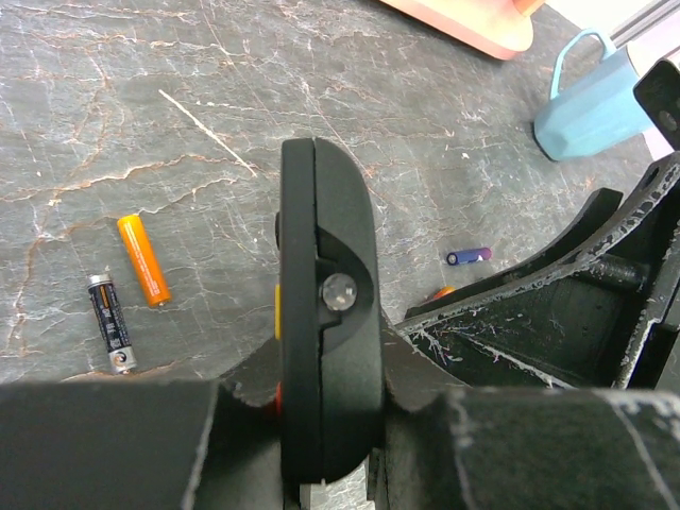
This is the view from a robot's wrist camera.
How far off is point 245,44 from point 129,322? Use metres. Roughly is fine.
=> About 0.20 metres.
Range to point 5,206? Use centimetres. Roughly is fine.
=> About 17 centimetres.
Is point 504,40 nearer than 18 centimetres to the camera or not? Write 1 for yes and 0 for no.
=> 0
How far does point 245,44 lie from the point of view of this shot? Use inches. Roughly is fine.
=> About 11 inches.
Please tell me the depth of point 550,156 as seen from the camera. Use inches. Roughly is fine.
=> About 18 inches.
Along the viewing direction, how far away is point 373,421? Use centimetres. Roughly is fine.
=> About 7 centimetres.
